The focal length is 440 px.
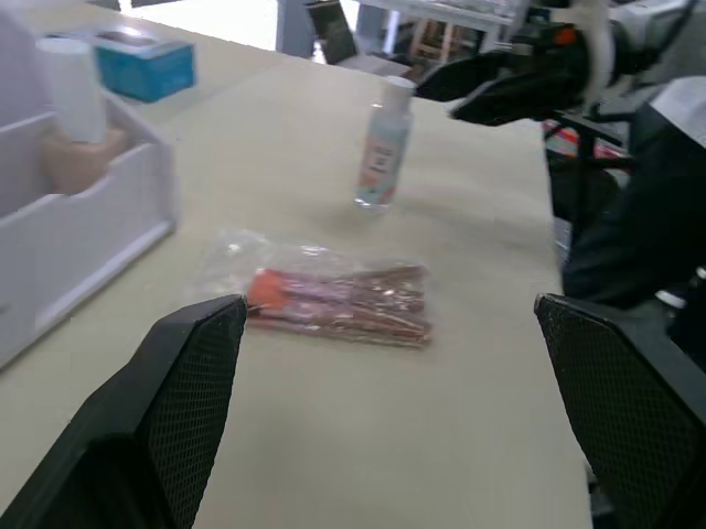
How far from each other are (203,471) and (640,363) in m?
0.074

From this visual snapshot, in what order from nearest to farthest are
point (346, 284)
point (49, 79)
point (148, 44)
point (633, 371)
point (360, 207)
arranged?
point (633, 371), point (49, 79), point (346, 284), point (360, 207), point (148, 44)

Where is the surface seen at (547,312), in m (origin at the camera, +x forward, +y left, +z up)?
(0.095, -0.044, -0.011)

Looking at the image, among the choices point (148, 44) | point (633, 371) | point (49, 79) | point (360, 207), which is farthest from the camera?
point (148, 44)

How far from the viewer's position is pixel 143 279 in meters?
0.259

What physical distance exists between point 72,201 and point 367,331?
0.166 m

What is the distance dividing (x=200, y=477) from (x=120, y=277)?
0.218 m

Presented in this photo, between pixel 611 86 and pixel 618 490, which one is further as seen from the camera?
pixel 611 86

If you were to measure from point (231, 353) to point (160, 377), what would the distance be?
0.092ft

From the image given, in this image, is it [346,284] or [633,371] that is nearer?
[633,371]

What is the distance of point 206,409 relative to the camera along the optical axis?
7.5cm

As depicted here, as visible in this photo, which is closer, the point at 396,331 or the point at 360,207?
the point at 396,331

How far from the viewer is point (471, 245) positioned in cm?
33.6

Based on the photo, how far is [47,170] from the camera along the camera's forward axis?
227mm

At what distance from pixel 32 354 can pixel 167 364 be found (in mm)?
194

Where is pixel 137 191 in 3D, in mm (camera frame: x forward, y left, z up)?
(246, 122, 41)

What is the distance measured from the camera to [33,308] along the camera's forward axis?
203 mm

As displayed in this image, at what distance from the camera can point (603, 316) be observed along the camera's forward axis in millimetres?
78

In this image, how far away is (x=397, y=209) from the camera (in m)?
0.362

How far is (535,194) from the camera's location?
1.392 ft

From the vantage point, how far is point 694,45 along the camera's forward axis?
316 millimetres

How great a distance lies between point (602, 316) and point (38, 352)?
24.2cm

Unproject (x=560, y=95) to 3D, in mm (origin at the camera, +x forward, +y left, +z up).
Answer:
(292, -145, 115)
